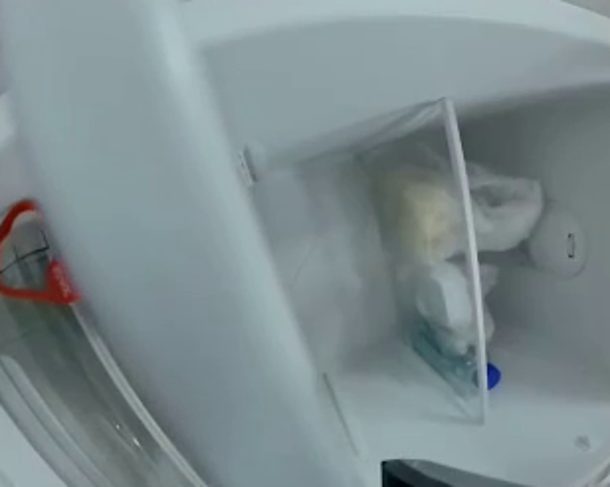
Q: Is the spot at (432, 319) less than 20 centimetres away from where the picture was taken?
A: no
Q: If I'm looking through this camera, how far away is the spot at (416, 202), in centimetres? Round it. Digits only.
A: 40
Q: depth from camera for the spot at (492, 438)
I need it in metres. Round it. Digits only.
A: 0.29
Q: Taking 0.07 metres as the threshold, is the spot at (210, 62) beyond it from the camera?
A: yes
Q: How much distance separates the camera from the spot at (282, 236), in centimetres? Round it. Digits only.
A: 54
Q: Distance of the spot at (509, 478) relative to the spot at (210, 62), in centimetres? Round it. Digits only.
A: 45
